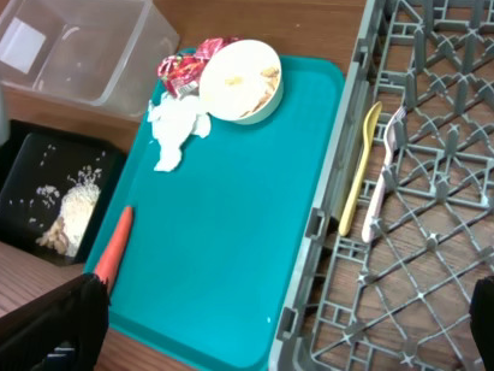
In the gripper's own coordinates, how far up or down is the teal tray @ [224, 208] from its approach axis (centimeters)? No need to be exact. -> 21 cm down
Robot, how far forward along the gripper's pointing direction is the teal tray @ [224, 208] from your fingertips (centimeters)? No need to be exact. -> 37 cm
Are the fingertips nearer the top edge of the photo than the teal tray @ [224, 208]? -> no
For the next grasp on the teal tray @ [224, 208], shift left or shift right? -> left
